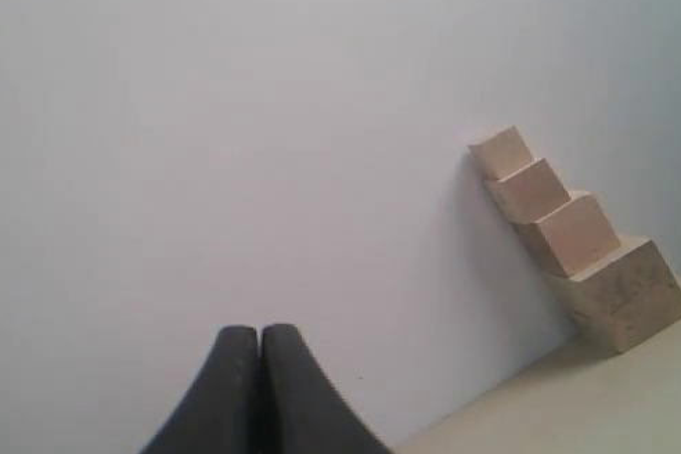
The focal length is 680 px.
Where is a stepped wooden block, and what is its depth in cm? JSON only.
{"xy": [627, 296], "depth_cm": 62.7}
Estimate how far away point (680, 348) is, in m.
0.587
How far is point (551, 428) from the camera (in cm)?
58.1
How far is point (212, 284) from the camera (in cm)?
65.7
